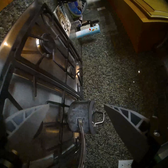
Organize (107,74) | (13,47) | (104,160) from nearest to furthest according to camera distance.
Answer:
(13,47), (104,160), (107,74)

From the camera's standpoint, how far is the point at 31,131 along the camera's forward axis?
0.212 ft

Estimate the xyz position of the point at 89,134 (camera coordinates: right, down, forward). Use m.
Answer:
(0.040, 0.339, 0.530)

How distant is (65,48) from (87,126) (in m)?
0.38

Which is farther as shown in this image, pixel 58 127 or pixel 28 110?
pixel 58 127

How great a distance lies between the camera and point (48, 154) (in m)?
0.22

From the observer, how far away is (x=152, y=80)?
1.707ft

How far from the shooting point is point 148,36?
0.46m

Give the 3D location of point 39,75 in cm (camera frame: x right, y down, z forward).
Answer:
(-13.0, -2.3, 22.5)

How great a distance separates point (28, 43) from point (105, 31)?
2.689 feet

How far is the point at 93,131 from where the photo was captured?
1.060ft

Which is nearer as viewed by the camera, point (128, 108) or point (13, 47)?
point (13, 47)

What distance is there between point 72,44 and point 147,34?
485mm

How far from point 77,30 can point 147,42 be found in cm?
61.2

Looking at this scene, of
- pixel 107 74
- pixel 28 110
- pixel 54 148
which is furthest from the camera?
pixel 107 74

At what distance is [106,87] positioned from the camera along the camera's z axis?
1.987 feet

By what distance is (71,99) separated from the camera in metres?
0.42

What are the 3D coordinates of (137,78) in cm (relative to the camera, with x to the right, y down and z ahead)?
(37.2, -3.5, 55.6)

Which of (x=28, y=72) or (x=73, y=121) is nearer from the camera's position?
(x=28, y=72)

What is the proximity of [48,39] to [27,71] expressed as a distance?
177 millimetres

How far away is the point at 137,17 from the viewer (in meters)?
0.42

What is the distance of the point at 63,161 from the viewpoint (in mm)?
272

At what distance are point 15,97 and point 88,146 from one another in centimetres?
54.9
